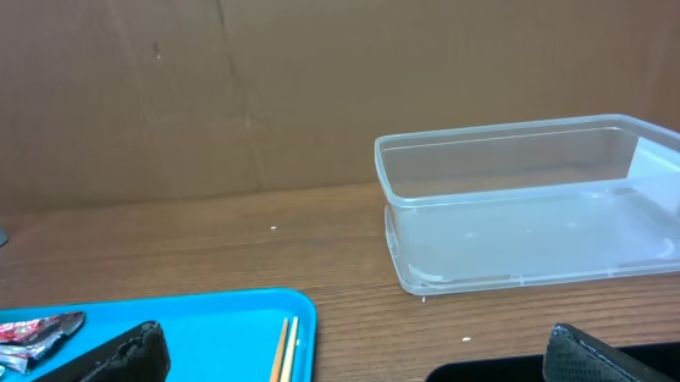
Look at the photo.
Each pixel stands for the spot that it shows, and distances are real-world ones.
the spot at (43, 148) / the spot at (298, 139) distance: 40 cm
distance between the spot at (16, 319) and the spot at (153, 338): 42 cm
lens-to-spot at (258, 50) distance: 54 cm
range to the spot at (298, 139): 60 cm
